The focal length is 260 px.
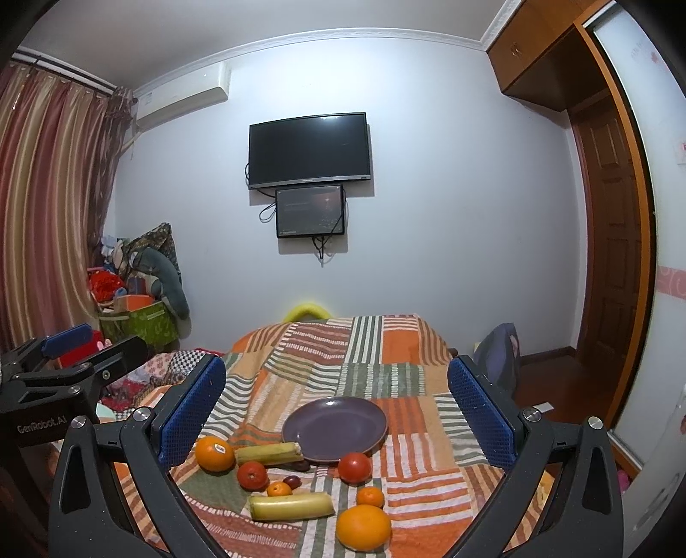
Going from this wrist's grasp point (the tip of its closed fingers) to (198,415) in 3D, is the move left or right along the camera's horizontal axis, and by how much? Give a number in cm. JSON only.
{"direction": "left", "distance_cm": 5.6}

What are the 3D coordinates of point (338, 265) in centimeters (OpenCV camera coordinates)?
(1.4, -11.1, 152.0)

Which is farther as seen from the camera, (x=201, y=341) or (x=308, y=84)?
(x=201, y=341)

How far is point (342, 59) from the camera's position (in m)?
1.304

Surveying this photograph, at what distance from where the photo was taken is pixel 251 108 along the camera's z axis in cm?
140.2

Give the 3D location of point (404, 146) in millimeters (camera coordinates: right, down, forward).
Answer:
(407, -813, 1382)

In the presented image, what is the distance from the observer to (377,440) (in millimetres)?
375

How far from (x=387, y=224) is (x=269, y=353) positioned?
1049 millimetres

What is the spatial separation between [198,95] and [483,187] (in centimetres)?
197.1

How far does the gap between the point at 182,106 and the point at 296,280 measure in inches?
61.05

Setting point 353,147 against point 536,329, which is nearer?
point 353,147

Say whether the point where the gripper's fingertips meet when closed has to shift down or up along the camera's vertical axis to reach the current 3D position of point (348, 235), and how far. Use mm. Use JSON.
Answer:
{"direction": "up", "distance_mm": 316}

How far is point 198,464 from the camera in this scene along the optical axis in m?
0.312

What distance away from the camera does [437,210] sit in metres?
1.425

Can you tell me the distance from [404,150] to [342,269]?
0.804 metres

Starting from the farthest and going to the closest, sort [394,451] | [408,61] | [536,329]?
[536,329]
[408,61]
[394,451]

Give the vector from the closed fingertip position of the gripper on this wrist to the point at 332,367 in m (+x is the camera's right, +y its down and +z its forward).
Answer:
(-0.010, 0.187, 0.561)

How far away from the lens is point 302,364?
682mm

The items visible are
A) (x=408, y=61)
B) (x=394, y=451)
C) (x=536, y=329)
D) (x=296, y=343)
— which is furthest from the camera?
(x=536, y=329)

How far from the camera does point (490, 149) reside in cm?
132.8

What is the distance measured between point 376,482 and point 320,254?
1.310m

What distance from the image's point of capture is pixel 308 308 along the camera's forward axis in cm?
154.4

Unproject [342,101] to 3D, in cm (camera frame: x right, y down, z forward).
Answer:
(4.5, -112.7, 136.2)

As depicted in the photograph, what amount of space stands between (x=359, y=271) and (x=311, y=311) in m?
0.366

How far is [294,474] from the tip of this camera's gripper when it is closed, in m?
0.323

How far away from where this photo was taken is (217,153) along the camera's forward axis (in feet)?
4.798
